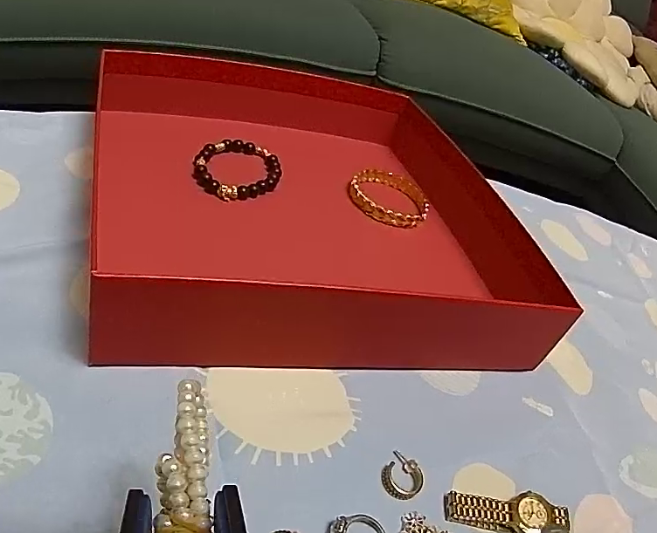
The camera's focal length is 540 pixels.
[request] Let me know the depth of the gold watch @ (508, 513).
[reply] In this image, the depth of the gold watch @ (508, 513) is roughly 8.3 in.
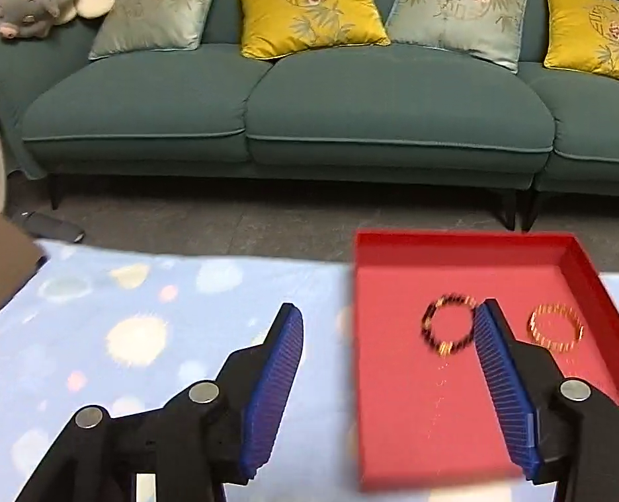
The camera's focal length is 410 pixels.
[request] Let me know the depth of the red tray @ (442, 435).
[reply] In this image, the depth of the red tray @ (442, 435) is roughly 11.0 in.
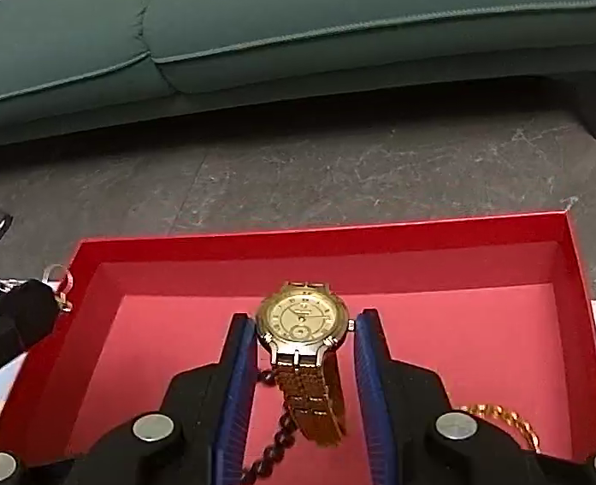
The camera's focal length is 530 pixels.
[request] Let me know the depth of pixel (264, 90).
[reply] In this image, the depth of pixel (264, 90) is roughly 29.8 in.
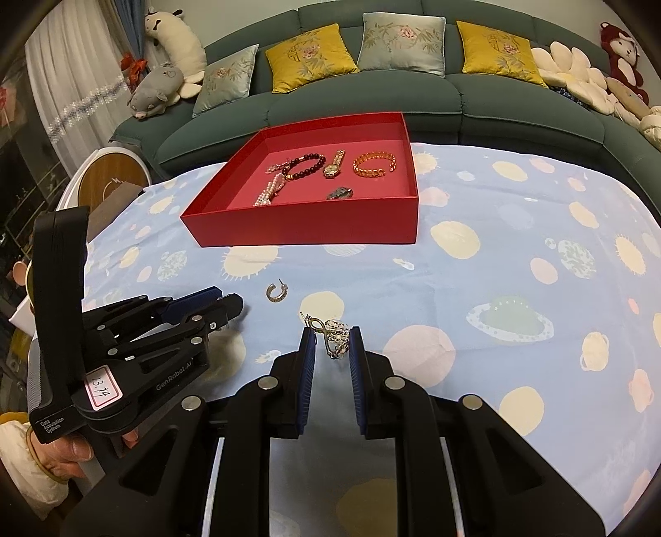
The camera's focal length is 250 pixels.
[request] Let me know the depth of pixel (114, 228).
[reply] In this image, the depth of pixel (114, 228) is roughly 16.2 in.
